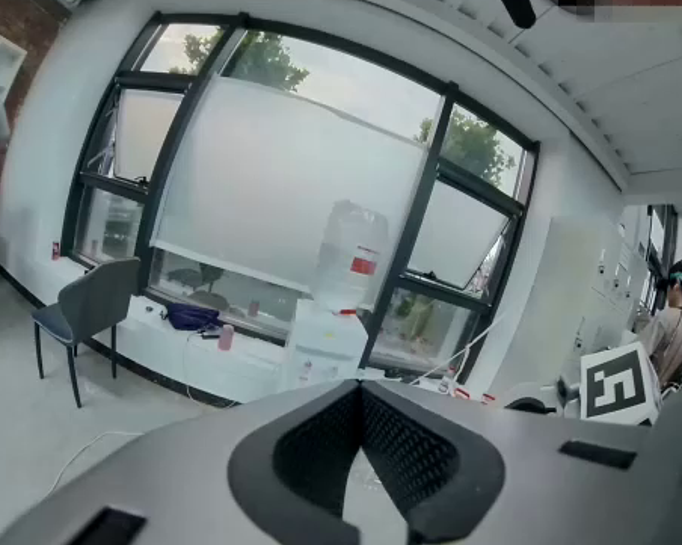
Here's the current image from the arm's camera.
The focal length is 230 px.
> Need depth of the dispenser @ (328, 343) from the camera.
86.5 cm from the camera.
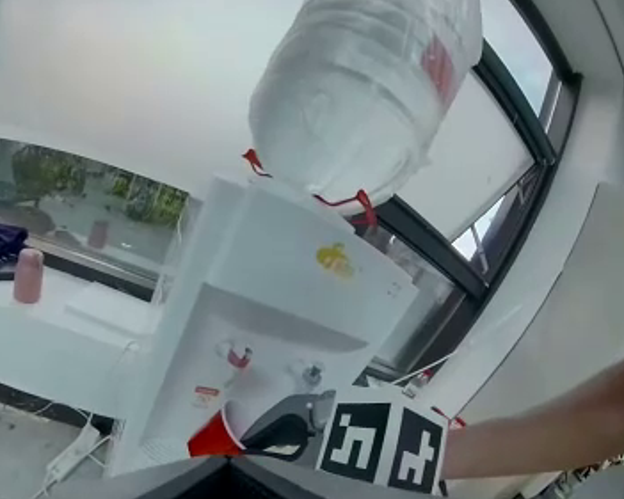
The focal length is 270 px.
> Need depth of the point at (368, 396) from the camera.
16.8 cm from the camera.
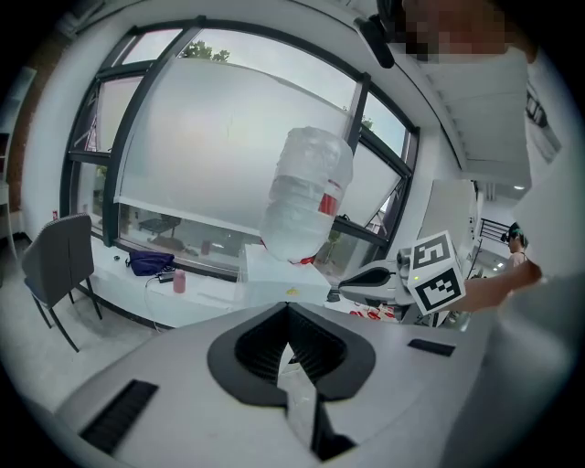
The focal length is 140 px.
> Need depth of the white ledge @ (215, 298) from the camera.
76.3 cm from the camera.
